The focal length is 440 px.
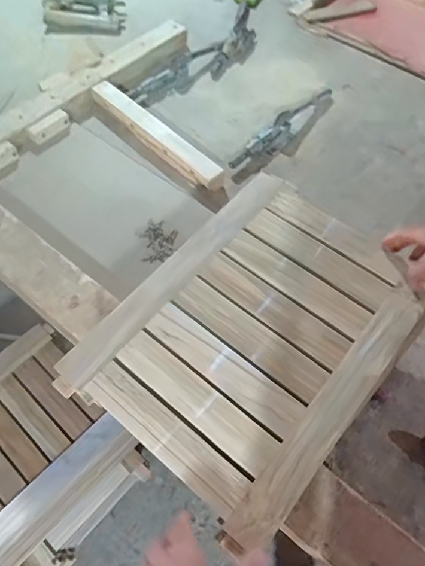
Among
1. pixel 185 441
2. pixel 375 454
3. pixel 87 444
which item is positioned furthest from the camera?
pixel 87 444

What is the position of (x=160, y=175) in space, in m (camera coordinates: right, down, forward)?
(-0.113, -0.235, 0.960)

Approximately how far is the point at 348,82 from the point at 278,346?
0.957 metres

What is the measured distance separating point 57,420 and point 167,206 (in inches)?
19.43

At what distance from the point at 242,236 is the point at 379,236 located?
15.94 inches

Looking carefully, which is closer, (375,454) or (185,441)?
(185,441)

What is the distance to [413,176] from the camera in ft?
3.325

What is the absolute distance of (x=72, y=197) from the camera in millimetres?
910

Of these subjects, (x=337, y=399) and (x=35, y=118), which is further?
(x=35, y=118)

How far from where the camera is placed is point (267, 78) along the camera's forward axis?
1.148m

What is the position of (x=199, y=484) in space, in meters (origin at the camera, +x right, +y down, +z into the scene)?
(-0.014, 0.213, 0.463)

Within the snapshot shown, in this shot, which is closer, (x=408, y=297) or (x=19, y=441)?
(x=408, y=297)

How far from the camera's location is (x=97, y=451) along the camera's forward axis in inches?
34.31

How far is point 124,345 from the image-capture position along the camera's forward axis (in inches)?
21.26

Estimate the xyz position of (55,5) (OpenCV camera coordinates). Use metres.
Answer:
(-0.447, -0.791, 1.249)

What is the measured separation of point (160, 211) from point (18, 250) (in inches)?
11.27

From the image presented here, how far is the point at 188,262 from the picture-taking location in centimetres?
59.9

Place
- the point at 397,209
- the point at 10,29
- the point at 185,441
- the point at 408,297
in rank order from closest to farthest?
the point at 185,441
the point at 408,297
the point at 397,209
the point at 10,29

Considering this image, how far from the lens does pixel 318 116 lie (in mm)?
1106

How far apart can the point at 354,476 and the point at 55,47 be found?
1.236 m

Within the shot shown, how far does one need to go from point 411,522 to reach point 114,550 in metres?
0.934

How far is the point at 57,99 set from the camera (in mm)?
1021

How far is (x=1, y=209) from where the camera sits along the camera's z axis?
843 mm
